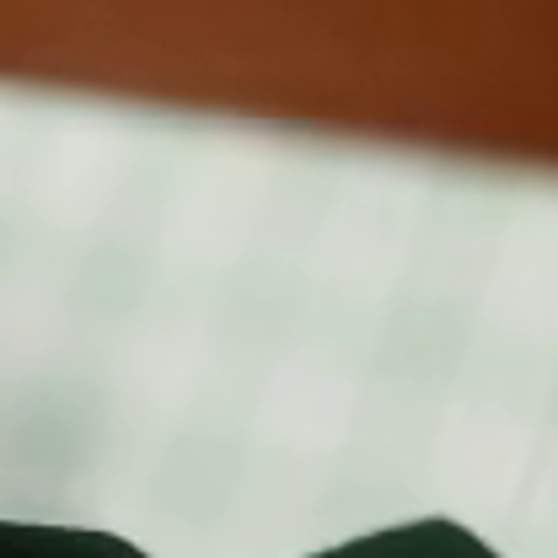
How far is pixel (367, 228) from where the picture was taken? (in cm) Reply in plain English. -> The photo places pixel (367, 228) at a depth of 58.2 centimetres.
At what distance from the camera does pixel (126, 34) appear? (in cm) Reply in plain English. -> From the viewpoint of this photo, pixel (126, 34) is 60.1 centimetres away.
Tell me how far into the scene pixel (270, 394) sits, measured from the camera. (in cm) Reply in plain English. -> The camera depth at pixel (270, 394) is 56.5 centimetres.
